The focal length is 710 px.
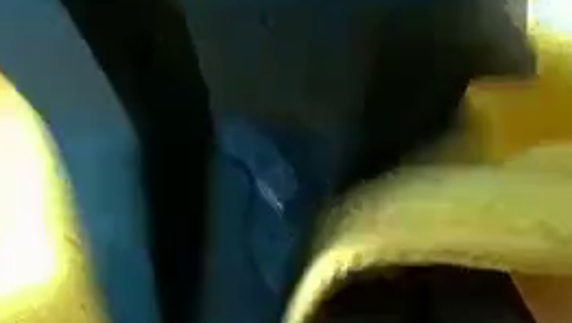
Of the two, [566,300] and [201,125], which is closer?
[201,125]

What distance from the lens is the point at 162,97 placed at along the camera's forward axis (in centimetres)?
9.6

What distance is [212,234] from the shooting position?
100 mm

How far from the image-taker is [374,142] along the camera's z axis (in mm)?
94

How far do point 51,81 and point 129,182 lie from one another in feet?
0.055

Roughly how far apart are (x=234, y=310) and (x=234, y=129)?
2.6cm

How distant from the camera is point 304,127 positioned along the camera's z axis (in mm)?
92

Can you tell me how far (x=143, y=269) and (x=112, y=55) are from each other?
0.100 ft

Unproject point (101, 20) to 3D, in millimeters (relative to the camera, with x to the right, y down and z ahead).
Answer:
(-23, -18, 91)

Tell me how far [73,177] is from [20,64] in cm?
1.7

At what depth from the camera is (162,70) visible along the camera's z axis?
0.095 metres

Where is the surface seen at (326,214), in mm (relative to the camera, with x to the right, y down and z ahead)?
(5, 7, 93)

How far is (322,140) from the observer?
92 millimetres

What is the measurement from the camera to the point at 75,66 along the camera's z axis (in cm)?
9.3

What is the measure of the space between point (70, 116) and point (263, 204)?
0.028 metres

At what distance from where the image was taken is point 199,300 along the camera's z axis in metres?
0.104

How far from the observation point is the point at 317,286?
0.087 meters

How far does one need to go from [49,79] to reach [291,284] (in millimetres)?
42

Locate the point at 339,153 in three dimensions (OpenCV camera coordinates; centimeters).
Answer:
(0.7, -0.1, 9.2)
